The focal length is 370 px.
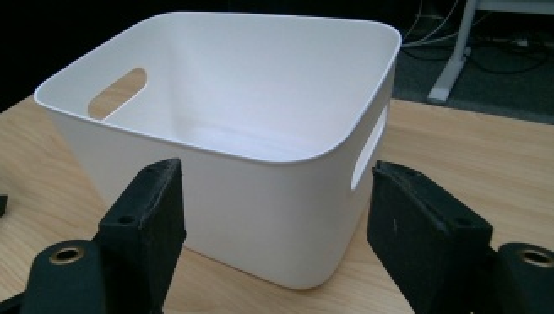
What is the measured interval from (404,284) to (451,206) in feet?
0.071

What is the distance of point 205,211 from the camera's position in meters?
0.251

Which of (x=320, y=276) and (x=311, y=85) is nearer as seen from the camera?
(x=320, y=276)

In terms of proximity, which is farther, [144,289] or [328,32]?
[328,32]

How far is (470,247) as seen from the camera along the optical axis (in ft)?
0.234

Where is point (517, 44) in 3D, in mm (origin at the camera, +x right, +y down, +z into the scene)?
(1076, -502, 1758)

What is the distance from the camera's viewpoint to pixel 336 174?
0.208m

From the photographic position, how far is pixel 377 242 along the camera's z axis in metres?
0.099

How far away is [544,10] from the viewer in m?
1.491

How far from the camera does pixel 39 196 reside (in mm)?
410

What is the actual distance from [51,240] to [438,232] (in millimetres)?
391

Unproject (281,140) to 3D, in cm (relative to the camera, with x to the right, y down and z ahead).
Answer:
(0.4, -1.8, 41.4)

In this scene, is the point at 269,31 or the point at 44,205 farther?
the point at 44,205

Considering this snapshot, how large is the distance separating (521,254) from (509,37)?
209.5 centimetres

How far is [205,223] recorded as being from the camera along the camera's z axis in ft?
0.865

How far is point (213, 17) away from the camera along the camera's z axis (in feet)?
1.196

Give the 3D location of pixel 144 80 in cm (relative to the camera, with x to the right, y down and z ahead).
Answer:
(-22.2, -12.9, 60.4)

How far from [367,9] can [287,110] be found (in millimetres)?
1821

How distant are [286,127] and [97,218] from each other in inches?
8.84

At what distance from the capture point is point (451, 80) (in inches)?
62.61

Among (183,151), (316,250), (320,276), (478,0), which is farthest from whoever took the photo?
(478,0)

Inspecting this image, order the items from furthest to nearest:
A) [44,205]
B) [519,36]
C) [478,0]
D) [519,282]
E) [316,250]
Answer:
[519,36], [478,0], [44,205], [316,250], [519,282]

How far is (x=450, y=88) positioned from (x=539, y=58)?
1.616 ft
